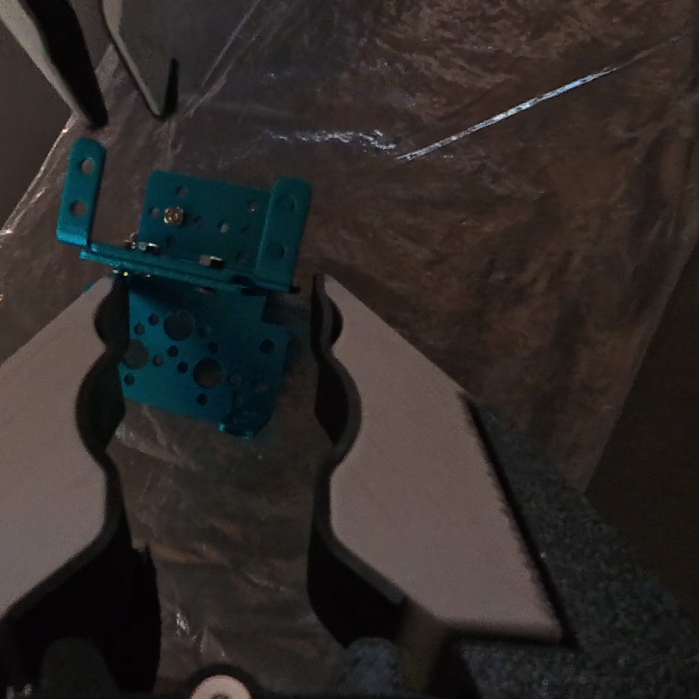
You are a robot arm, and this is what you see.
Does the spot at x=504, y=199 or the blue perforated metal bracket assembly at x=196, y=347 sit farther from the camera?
The spot at x=504, y=199.

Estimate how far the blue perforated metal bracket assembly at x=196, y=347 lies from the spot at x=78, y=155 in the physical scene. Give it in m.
About 0.053 meters.

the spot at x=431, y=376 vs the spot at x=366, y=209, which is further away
The spot at x=366, y=209.

